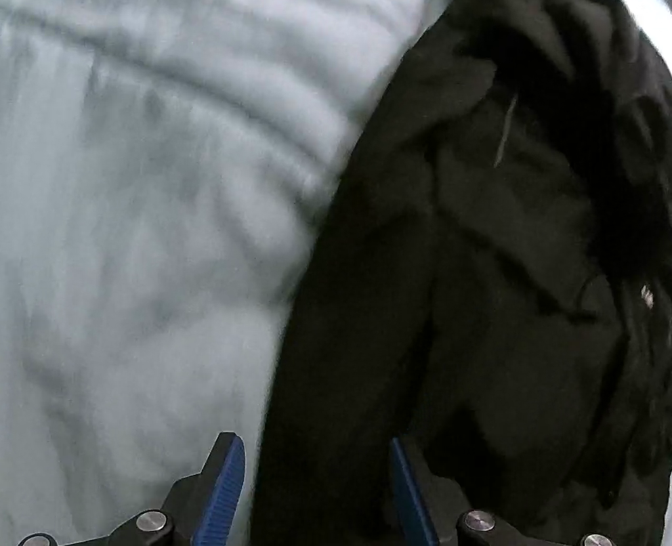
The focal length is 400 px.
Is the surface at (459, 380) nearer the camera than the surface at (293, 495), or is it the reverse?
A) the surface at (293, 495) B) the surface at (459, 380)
A
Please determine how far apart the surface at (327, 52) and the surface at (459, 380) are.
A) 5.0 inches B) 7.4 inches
B
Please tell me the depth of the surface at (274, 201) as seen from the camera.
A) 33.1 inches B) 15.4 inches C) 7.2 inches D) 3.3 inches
C
